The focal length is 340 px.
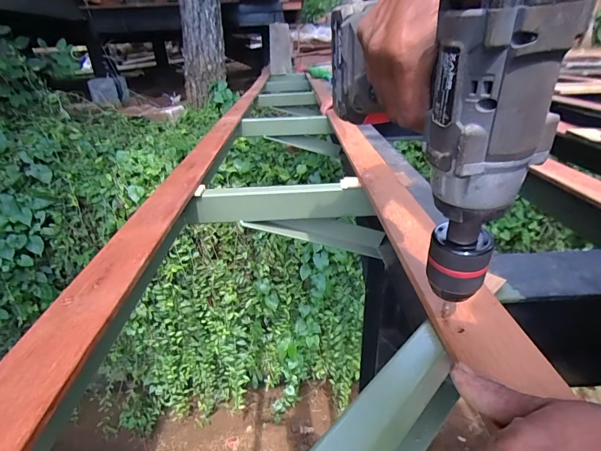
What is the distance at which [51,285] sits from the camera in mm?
2088

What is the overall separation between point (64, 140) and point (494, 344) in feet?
7.801

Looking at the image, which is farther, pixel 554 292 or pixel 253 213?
pixel 253 213

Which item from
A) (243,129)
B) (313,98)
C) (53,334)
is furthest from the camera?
(313,98)

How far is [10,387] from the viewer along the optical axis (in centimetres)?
24.8

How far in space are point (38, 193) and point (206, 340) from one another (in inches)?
55.37

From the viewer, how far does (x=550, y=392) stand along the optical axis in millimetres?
230

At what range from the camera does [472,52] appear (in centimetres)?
17.4

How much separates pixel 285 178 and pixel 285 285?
75.2 cm

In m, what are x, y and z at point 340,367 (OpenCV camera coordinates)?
(0.320, 1.137, 2.724)

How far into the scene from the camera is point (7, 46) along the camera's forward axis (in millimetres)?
1962

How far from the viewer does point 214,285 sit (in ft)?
7.350

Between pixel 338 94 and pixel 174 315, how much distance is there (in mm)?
2309

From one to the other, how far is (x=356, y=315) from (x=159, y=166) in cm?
160.6

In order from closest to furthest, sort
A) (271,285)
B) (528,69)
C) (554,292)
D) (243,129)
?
(528,69) < (554,292) < (243,129) < (271,285)

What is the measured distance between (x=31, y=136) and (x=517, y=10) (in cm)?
254.9

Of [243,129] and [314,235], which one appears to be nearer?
[314,235]

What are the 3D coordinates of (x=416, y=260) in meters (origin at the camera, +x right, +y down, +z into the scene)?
(0.126, 0.039, 0.374)

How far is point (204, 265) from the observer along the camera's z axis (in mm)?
2170

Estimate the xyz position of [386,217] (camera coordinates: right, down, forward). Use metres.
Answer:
(0.118, -0.011, 0.471)

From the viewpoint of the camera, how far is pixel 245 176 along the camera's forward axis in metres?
2.021

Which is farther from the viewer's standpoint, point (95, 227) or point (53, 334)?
point (95, 227)

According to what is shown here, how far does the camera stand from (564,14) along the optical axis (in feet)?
0.503
